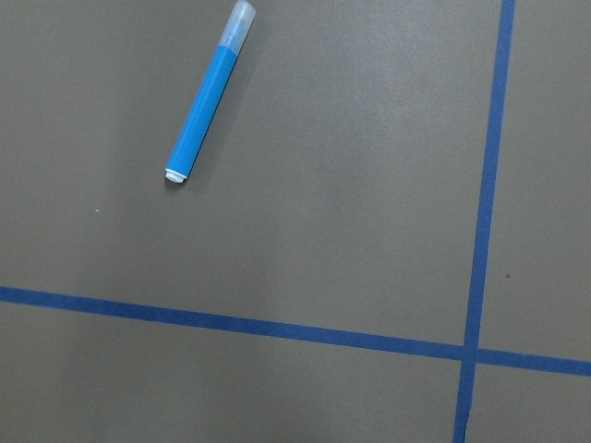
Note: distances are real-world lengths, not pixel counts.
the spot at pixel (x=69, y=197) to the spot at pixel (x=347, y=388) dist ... 23.1cm
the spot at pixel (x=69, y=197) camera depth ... 29.3cm
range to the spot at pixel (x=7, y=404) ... 28.3cm
